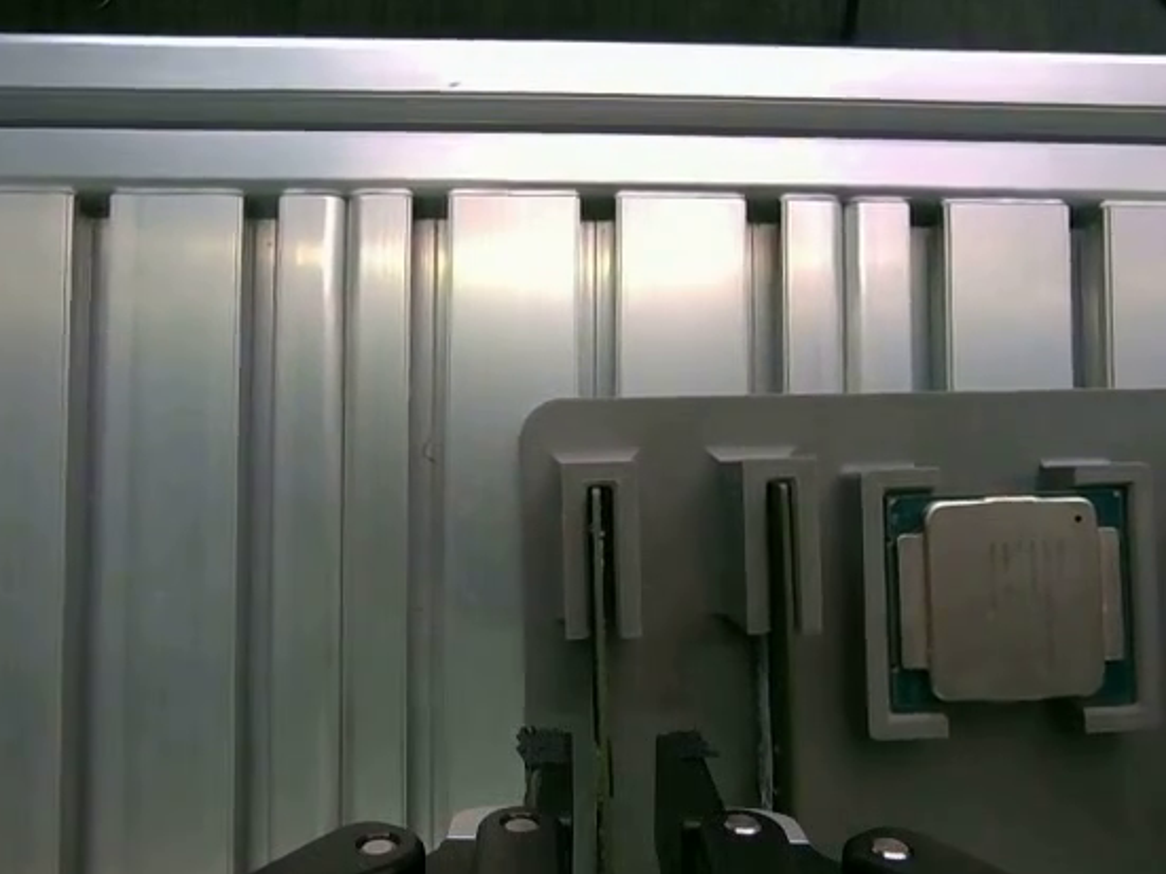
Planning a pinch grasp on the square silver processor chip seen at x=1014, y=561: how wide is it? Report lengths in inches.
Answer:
1.5 in, roughly.
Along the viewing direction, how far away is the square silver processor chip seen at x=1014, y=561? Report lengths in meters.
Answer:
0.176 m, roughly.
